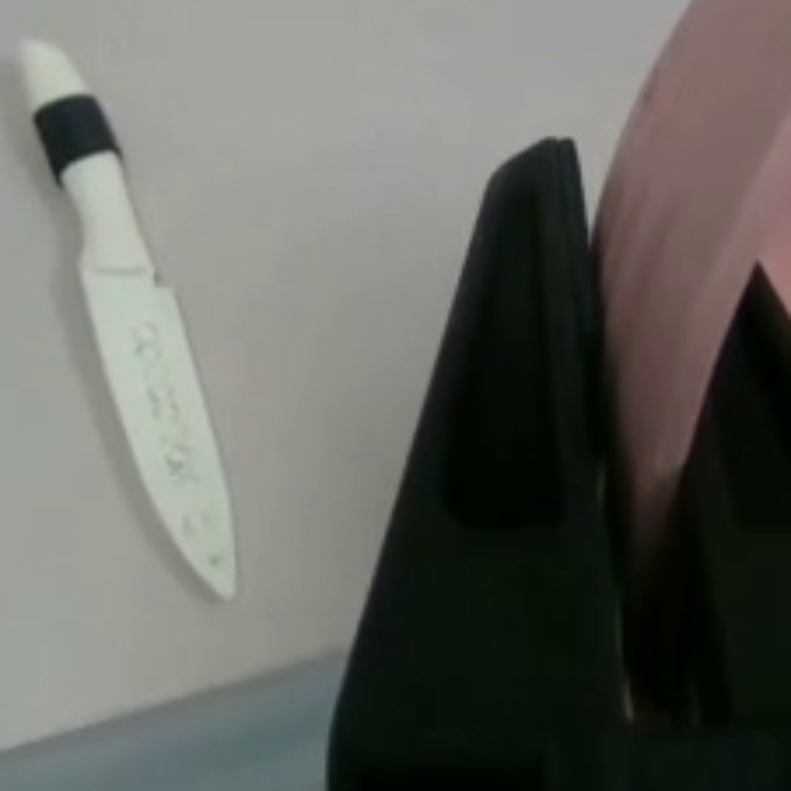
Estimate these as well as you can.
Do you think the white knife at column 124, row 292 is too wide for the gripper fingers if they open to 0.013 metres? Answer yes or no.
Yes.
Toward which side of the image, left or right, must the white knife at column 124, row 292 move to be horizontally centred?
right
